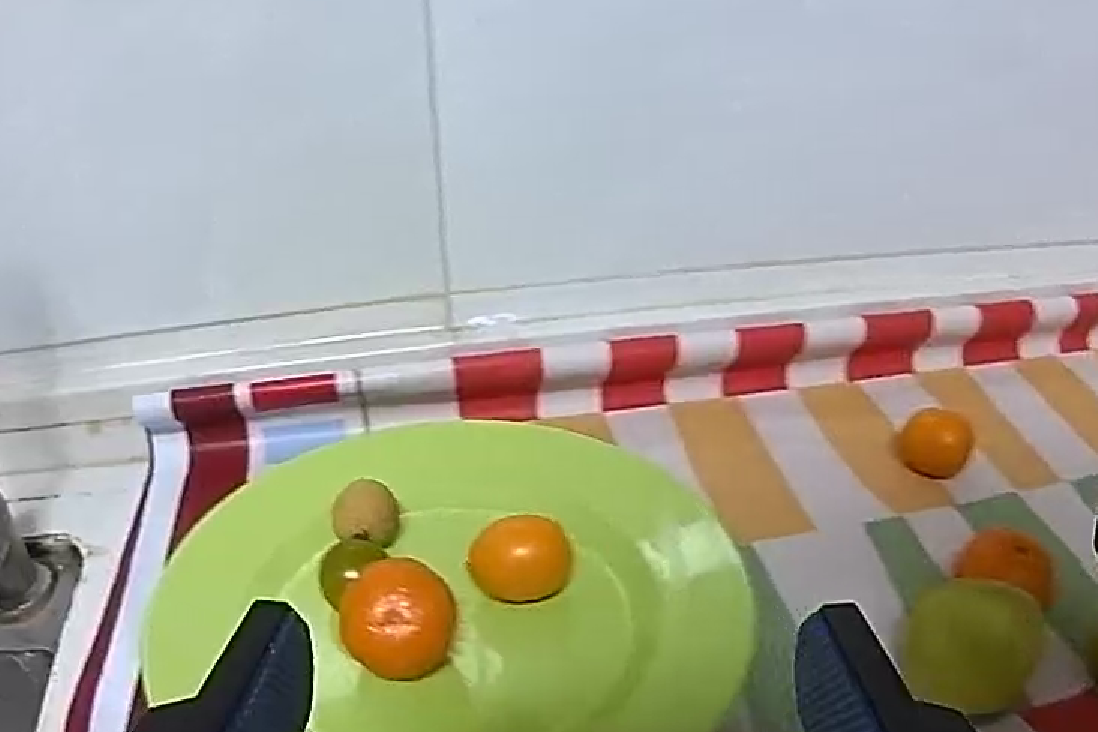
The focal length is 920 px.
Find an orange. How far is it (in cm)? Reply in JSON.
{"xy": [393, 611], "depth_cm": 29.5}
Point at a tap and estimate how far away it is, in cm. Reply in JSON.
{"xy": [2, 578], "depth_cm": 35.1}
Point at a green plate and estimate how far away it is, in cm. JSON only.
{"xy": [567, 707], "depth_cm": 29.5}
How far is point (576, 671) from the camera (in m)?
0.310
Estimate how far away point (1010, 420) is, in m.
0.441
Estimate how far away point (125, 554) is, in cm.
37.2
